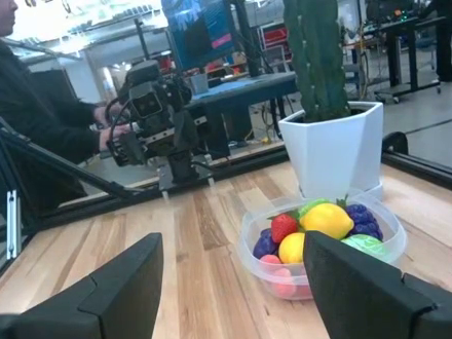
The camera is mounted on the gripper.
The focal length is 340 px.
Along where the gripper points, the separation between its tips and the yellow toy lemon seen at (x=328, y=220) is 22.5 centimeters.
The forward offset of the red strawberry from the gripper's fingertips along the approach axis is 25.6 centimeters.
Moving straight along its axis, the tool tip reaches the level of the produce seen at (x=367, y=226) after 23.0 centimeters.
The left/right displacement of the yellow toy lemon seen at (x=328, y=220) relative to the tool tip is 12.3 centimeters right.
